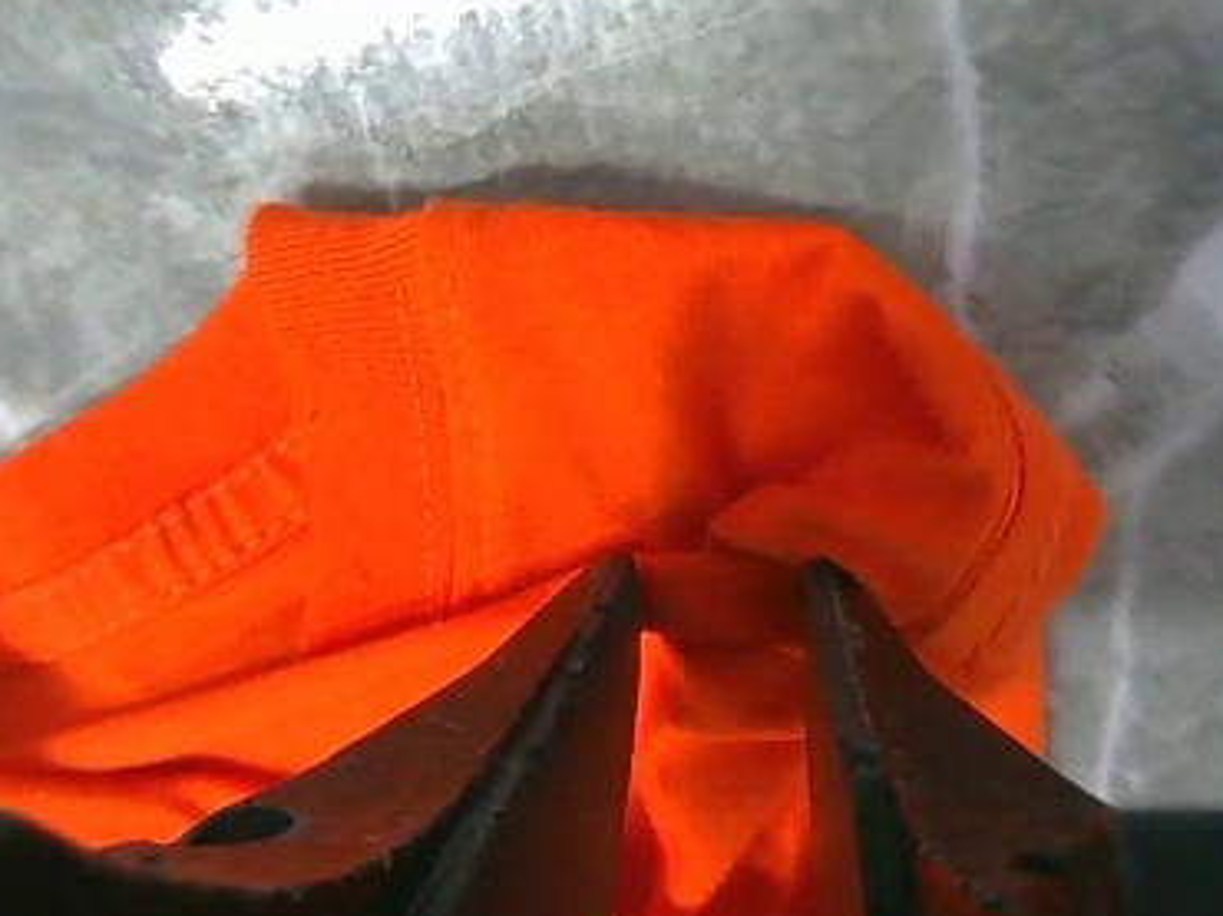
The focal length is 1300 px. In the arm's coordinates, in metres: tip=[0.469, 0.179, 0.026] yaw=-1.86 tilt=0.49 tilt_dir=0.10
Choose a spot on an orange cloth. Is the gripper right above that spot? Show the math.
Orange cloth: at (441, 405)
Spot straight below the gripper: (717, 591)
Gap right in the image ≈ -0.031 m
Gap up in the image ≈ 0.021 m
Image right, in the arm's axes = (cos(yaw), sin(yaw)) = (cos(-1.86), sin(-1.86)) = (-0.285, -0.958)
Image up, in the arm's axes = (-sin(yaw), cos(yaw)) = (0.958, -0.285)
Move = gap right * image right + gap up * image up = -0.031 * (-0.285, -0.958) + 0.021 * (0.958, -0.285) = (0.029, 0.024) m
Target = tip + move = (0.469, 0.179) + (0.029, 0.024) = (0.498, 0.203) m
Length of the move = sqrt(0.029^2 + 0.024^2) = 0.038 m
Lined up (within 0.02 m)? 0.038 >= 0.02, so no
